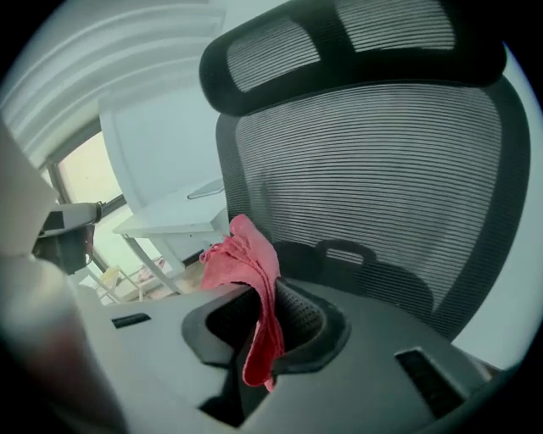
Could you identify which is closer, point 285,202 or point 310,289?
point 310,289

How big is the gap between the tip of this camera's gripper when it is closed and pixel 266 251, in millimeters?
22

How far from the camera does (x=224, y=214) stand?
280 mm

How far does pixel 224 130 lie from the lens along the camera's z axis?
0.779ft

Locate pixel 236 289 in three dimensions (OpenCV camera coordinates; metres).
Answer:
(-0.025, 0.053, 0.083)

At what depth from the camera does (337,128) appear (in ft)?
0.412

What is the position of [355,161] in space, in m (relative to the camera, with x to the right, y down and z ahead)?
(0.098, -0.063, 0.127)

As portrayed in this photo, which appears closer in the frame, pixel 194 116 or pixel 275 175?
pixel 275 175

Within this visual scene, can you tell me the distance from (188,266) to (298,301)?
153.6 centimetres

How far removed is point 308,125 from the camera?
0.145 meters

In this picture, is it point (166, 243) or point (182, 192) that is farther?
point (166, 243)

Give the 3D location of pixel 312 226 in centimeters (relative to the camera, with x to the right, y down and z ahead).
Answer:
(5.9, 1.7, 17.9)

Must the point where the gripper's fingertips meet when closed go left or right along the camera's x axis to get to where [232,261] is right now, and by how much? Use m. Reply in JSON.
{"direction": "left", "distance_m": 0.029}

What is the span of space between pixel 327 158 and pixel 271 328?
19.5 centimetres

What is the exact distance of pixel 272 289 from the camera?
0.326 ft

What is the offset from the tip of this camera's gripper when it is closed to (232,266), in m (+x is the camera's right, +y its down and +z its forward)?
(-0.029, -0.006, 0.004)

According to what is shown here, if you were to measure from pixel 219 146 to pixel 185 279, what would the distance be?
1.323 metres

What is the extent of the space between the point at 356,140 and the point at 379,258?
0.150 metres

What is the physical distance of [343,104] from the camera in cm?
10.9

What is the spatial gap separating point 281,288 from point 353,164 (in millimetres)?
151

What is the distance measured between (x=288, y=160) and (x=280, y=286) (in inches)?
6.38

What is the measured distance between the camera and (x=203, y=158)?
3.074 ft

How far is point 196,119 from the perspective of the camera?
0.831 m

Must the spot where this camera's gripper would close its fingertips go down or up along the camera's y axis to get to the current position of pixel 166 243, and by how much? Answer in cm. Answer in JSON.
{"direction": "down", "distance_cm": 22.7}

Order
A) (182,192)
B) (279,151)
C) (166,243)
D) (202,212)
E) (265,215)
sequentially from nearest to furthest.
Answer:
(279,151)
(265,215)
(202,212)
(182,192)
(166,243)

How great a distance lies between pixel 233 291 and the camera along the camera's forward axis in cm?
7.9

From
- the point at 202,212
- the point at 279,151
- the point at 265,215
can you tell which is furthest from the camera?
the point at 202,212
